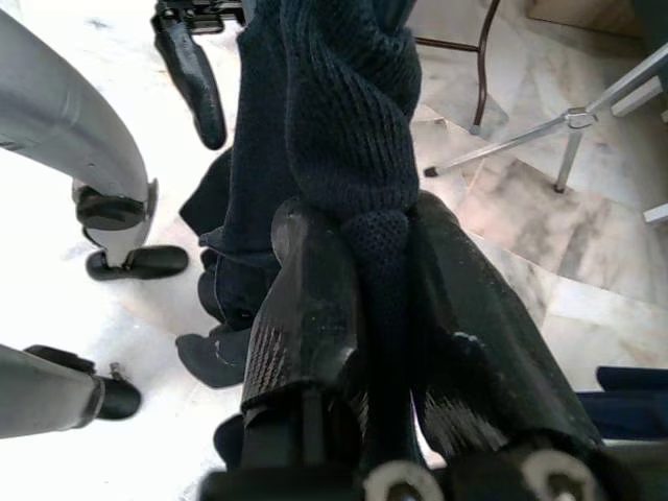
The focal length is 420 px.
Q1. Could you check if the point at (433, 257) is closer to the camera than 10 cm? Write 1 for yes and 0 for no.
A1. 1

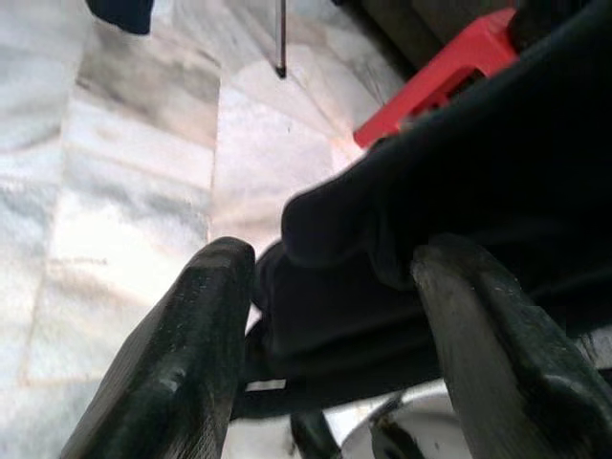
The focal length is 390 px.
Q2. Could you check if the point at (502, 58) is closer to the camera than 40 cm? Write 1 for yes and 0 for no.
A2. 0

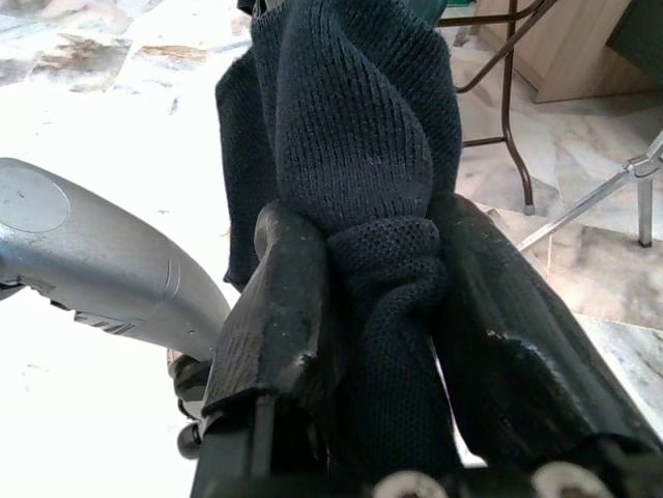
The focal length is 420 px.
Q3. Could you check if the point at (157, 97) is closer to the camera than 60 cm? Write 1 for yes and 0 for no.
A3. 0

